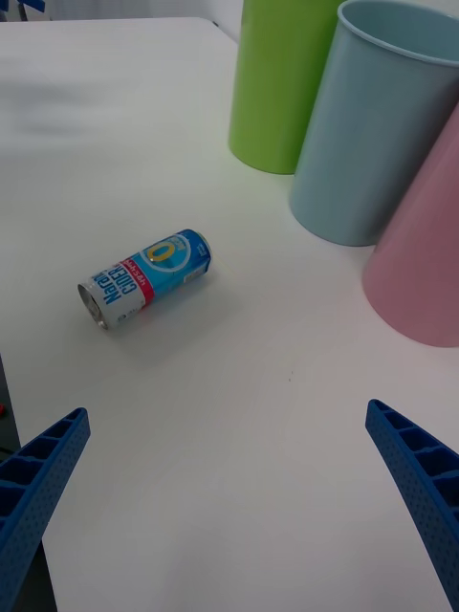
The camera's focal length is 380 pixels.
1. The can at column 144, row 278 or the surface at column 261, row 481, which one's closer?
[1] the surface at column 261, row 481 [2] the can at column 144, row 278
1
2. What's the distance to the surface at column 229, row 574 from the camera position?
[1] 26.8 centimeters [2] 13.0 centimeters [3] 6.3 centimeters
1
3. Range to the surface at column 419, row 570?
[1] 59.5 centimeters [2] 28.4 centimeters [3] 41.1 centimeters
2
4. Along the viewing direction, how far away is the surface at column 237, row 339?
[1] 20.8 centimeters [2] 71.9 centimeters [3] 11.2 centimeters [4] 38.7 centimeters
4
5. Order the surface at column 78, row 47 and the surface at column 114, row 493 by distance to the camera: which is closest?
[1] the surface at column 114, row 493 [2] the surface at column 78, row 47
1
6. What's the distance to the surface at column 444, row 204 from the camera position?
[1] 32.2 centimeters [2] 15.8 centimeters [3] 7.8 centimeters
1
